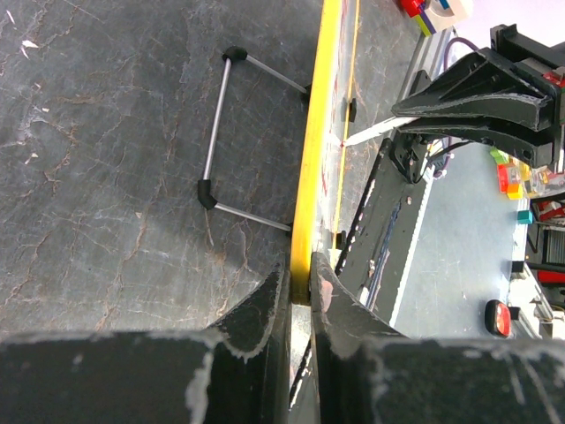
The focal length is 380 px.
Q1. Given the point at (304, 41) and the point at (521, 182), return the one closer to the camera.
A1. the point at (304, 41)

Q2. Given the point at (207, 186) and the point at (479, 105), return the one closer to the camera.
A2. the point at (479, 105)

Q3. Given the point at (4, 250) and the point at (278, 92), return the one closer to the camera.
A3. the point at (4, 250)

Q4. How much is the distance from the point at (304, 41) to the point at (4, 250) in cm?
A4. roughly 34.9 centimeters

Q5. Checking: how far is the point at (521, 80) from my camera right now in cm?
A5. roughly 24.8 centimeters

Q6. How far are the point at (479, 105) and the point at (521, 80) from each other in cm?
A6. roughly 3.0 centimeters

